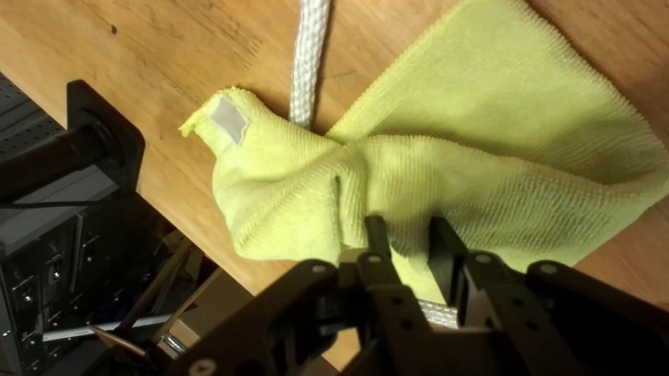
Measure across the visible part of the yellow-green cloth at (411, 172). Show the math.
Real size ≈ 17.8 cm
Edges: (233, 239), (620, 94)
Apparent size = sqrt((620 - 233)^2 + (239 - 94)^2) = 413 px
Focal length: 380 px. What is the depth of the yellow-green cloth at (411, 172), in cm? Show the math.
Depth = focal length * real size / apparent size = 380 * 17.8 / 413 = 16.4 cm
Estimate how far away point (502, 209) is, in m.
0.153
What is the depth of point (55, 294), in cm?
129.4
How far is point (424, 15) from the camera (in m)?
0.160
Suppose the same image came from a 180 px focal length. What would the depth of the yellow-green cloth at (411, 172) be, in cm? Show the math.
Depth = focal length * real size / apparent size = 180 * 17.8 / 413 = 7.8 cm
